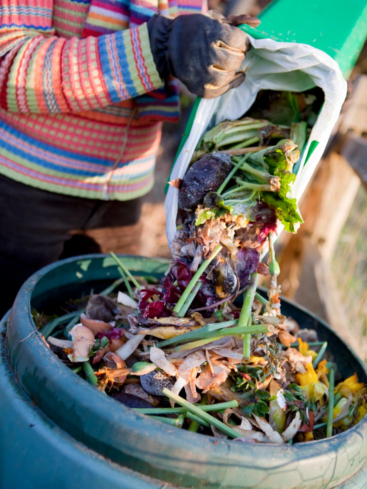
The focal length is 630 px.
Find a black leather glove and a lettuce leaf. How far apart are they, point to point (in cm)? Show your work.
Black leather glove: at (200, 49), depth ≈ 86.3 cm
Lettuce leaf: at (285, 202), depth ≈ 82.2 cm
Difference in the image plane ≈ 23.9 cm
Depth difference = 86.3 − 82.2 = 4.1 cm
Total distance = √(difference in the image plane² + depth difference²) = √(23.9² + 4.1²) = 24.2 cm
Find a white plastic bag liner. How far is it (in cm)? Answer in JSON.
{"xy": [271, 77], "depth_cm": 95.1}
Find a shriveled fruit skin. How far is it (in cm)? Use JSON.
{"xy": [203, 179], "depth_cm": 86.1}
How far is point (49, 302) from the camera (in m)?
0.993
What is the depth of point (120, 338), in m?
0.848
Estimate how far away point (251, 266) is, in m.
0.866
